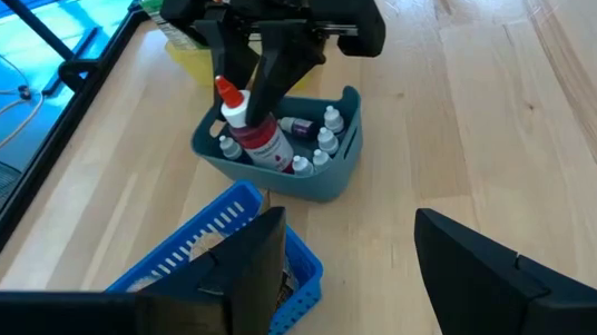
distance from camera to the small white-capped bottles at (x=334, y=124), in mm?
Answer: 331
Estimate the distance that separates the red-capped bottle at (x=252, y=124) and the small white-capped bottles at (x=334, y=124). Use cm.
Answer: 9.0
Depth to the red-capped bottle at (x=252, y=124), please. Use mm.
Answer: 274
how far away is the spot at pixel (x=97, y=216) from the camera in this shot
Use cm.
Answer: 42.5
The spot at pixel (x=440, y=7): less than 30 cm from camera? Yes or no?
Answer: No
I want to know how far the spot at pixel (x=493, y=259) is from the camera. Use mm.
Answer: 70
